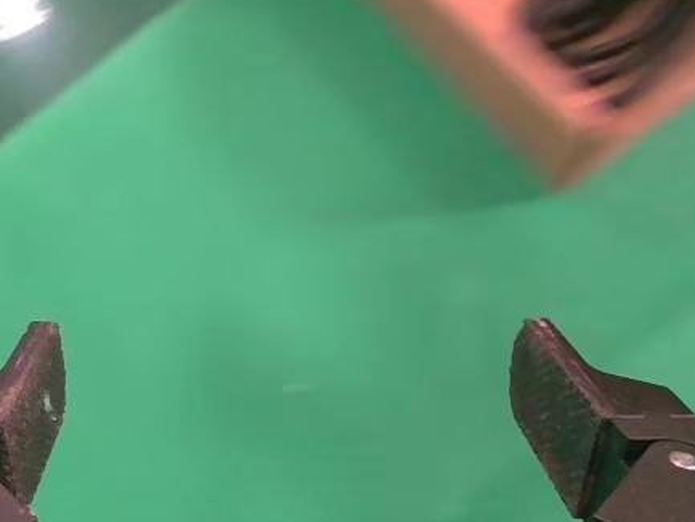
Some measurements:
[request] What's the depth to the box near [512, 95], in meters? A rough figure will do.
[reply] 0.28 meters.
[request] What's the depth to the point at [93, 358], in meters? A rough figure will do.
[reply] 0.29 meters.
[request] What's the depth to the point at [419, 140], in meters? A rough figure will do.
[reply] 0.31 meters.
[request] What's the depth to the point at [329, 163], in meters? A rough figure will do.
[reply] 0.31 meters.
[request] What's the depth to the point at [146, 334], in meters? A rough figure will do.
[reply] 0.29 meters.
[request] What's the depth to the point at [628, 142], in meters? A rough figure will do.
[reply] 0.30 meters.
